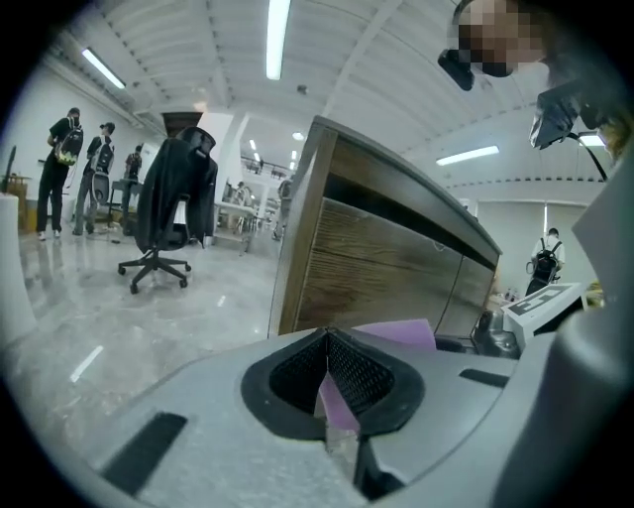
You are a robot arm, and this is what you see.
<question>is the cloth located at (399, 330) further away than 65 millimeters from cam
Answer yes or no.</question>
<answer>yes</answer>
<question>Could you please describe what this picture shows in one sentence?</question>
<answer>A wide, fisheye view from a gripper shows its dark textured jaws near some flat purple material and a wood-grain cabinet, with an office chair and several people in a bright, spacious room behind.</answer>
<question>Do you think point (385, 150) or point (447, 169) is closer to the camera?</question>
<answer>point (385, 150)</answer>
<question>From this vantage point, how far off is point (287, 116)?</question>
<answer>2190 millimeters</answer>
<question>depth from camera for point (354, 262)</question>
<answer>187 millimeters</answer>
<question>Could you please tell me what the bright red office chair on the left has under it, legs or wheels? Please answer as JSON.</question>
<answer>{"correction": "The office chair on the left is black, not bright red.", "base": "wheels"}</answer>
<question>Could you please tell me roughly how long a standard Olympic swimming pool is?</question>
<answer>50 metres.</answer>
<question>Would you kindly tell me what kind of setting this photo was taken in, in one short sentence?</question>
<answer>It was taken in a large, brightly lit indoor workspace with a shiny floor.</answer>
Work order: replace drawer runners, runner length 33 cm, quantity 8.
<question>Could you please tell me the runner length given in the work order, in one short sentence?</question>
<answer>The runner length is 33 cm.</answer>
